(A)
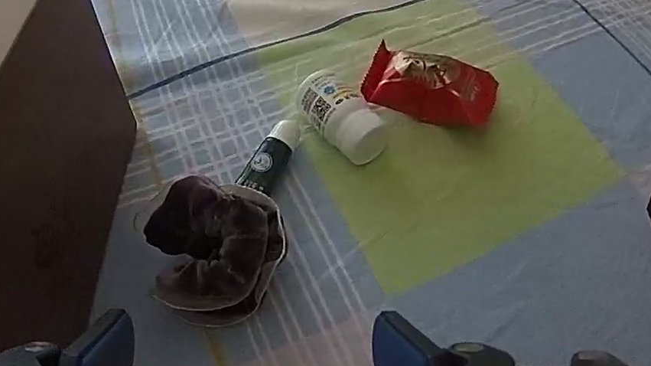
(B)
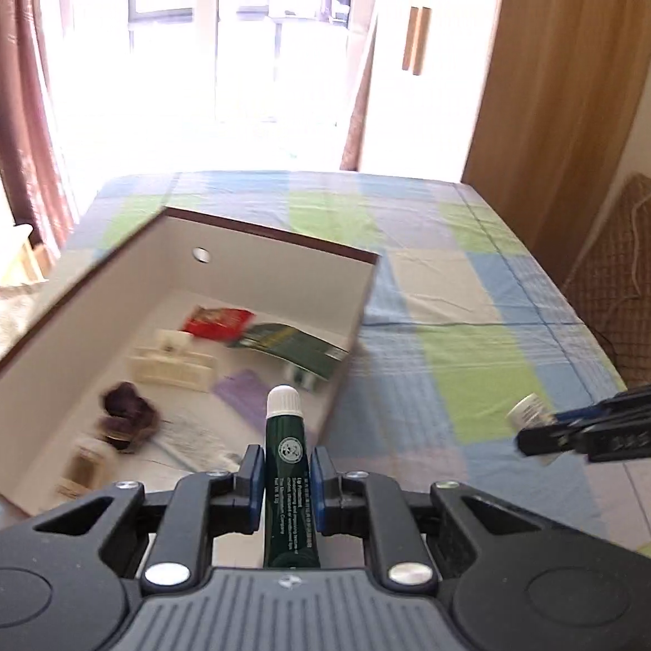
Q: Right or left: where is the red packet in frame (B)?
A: left
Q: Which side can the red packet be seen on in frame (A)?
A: right
